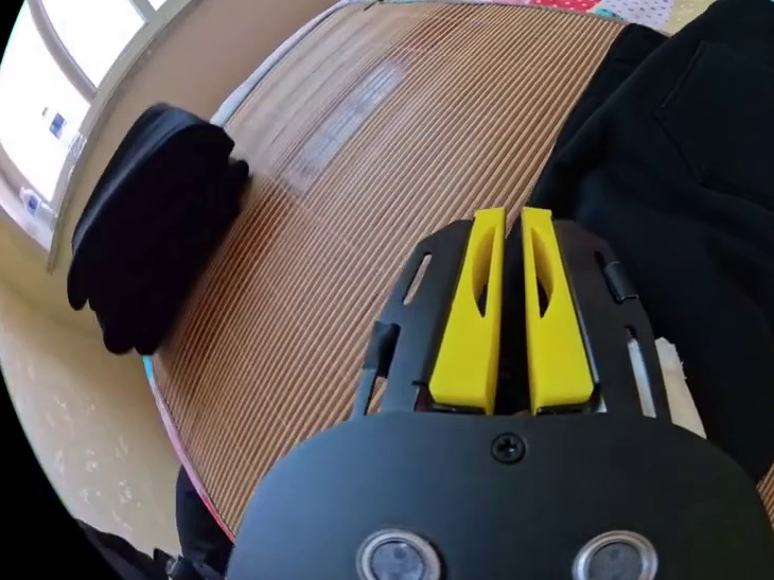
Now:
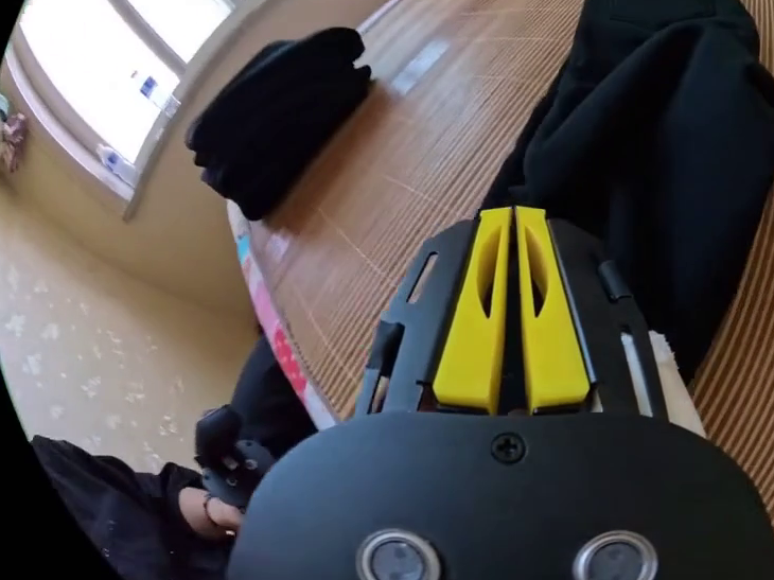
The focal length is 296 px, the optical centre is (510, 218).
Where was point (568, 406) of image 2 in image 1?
on the gripper
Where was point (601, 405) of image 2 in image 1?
on the gripper
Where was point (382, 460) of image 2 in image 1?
on the gripper
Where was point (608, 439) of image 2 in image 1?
on the gripper
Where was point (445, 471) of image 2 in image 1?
on the gripper
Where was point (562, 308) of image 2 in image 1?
moved
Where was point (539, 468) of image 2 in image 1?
on the gripper
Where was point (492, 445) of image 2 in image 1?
on the gripper
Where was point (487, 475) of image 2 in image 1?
on the gripper
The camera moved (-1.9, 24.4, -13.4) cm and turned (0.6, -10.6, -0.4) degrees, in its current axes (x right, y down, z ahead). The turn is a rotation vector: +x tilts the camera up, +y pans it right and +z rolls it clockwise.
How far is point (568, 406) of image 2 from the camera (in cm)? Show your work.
Same point in image 1: it moves with the camera, so can't triangulate
Estimated depth ~ 5.8 cm
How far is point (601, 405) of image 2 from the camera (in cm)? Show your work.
Same point in image 1: it moves with the camera, so can't triangulate
Estimated depth ~ 5.5 cm
